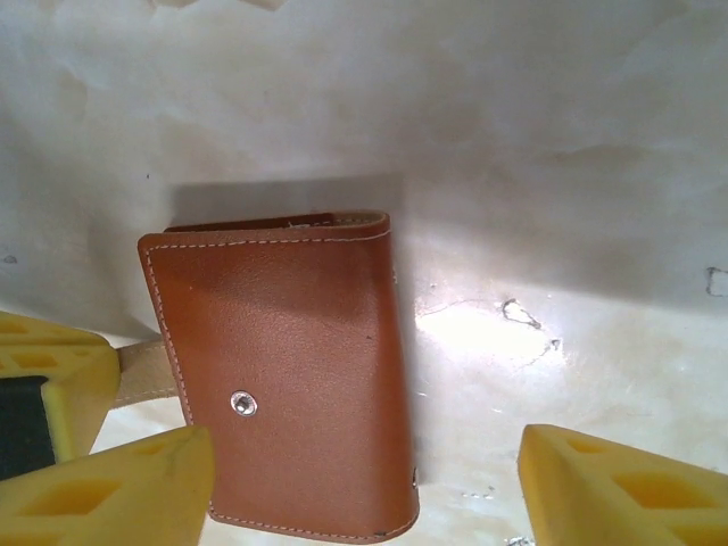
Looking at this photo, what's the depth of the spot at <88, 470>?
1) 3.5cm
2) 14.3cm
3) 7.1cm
3
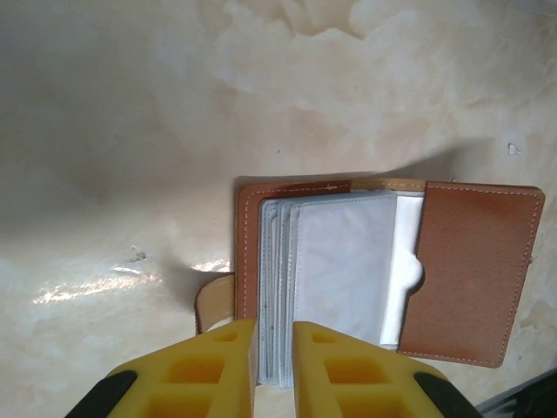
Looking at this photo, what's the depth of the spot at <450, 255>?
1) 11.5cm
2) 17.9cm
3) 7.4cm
2
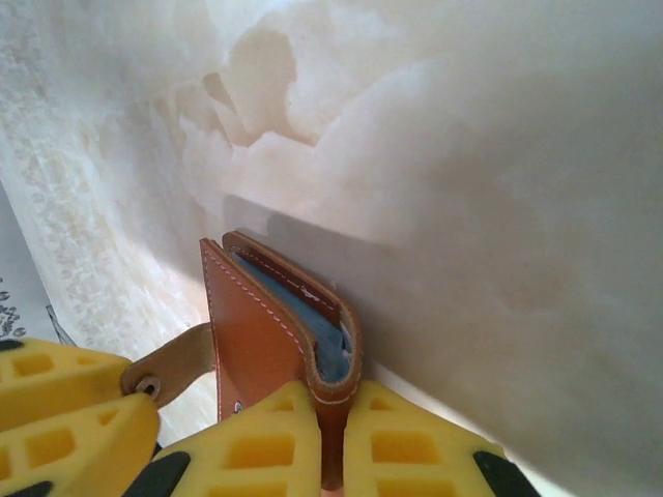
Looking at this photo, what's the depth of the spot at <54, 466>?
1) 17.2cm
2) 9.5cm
2
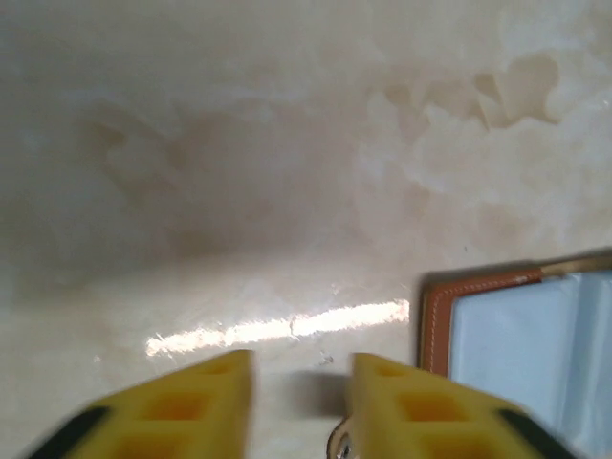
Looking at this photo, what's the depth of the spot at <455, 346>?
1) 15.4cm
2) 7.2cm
1
